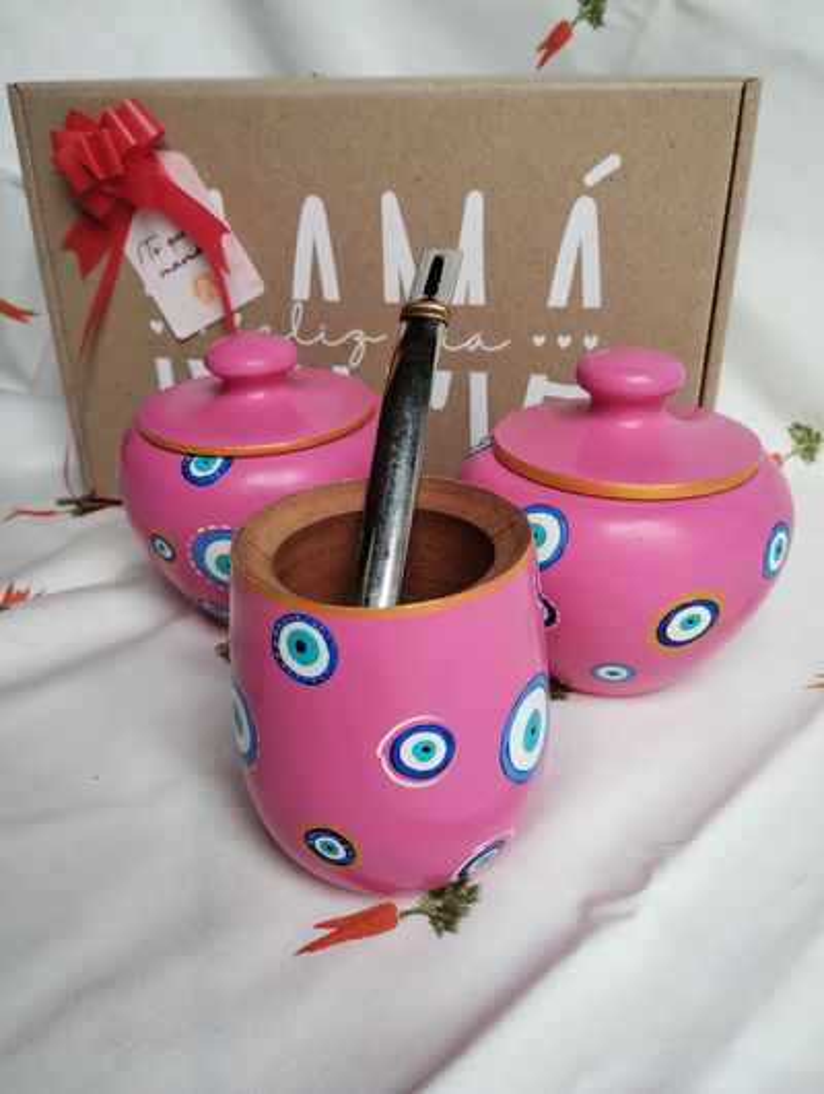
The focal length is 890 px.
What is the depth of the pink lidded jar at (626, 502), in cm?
31.0
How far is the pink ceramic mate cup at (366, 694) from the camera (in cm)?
23.2
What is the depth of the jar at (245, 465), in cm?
34.5
